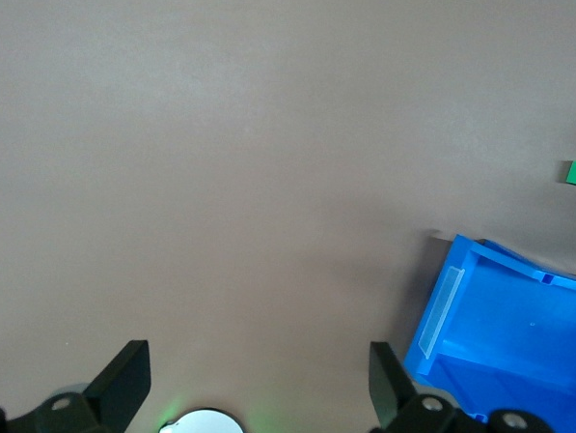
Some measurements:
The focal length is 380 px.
Need depth of the surface at (40, 414) from the camera. I need it in centimetres. Number only.
Answer: 10.0
For this image, is the surface at (370, 66) less than 30cm away from the camera? True or false?
Answer: False.
What's the depth to the surface at (546, 96) (centimetres)? Number only.
Answer: 57.7
In the actual world, the surface at (291, 171) is how far from the surface at (40, 414) (centimetres)? Number only.
Answer: 52.9
